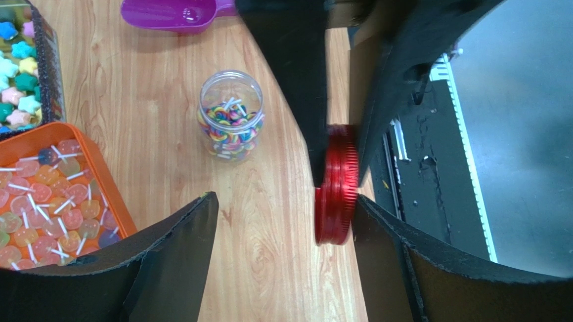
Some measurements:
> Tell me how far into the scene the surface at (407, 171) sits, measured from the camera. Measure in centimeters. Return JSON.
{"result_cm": 46.6}
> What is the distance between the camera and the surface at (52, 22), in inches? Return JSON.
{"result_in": 17.1}
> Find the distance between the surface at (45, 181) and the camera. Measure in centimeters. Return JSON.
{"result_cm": 37.4}
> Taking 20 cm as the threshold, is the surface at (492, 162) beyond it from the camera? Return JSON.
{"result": true}
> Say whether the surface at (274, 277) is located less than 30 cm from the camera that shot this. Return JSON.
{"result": false}
